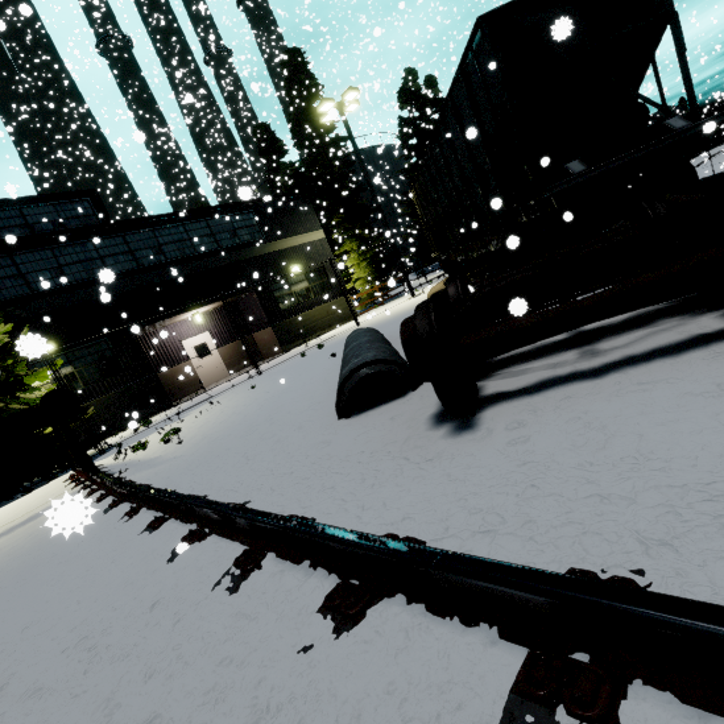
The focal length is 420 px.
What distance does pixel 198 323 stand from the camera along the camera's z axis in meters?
21.3

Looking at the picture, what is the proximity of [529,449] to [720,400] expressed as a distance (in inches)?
38.0

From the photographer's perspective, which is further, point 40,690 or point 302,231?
point 302,231

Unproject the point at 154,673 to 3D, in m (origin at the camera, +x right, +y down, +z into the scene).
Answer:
(-0.87, 1.32, 1.75)

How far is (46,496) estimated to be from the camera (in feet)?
25.3

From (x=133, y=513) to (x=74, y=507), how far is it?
295cm

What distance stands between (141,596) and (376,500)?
1482mm

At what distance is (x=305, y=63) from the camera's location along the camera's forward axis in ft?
107

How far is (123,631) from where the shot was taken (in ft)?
7.01

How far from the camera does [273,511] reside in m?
2.77

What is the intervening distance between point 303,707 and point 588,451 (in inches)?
68.3

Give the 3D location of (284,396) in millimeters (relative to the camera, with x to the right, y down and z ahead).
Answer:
(-1508, 680, 8248)

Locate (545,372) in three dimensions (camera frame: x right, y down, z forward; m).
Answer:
(1.55, 0.09, 3.52)

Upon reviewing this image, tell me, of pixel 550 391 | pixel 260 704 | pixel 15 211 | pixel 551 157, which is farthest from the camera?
pixel 15 211

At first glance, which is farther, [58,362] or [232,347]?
[232,347]

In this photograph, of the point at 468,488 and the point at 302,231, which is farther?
the point at 302,231

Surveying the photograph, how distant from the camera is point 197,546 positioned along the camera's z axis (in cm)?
273

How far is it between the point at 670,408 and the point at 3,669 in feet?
12.8

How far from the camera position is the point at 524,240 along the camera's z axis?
29.2 ft

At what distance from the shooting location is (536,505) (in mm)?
1749

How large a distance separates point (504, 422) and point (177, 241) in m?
19.8

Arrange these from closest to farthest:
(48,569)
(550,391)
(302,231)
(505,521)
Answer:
(505,521)
(550,391)
(48,569)
(302,231)

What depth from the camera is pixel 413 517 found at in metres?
2.01
